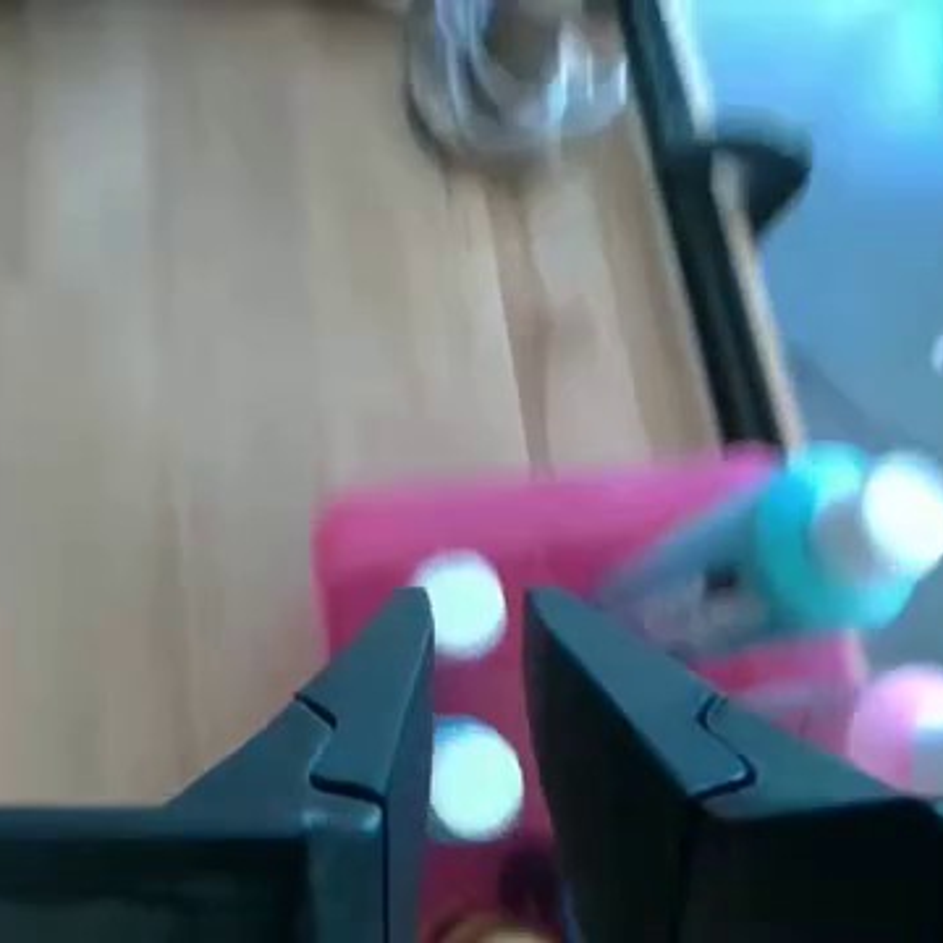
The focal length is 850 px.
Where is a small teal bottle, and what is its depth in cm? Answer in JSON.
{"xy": [802, 561], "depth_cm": 22.7}
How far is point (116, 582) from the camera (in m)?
0.326
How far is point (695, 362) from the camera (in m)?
0.408
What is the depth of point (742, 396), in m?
0.392
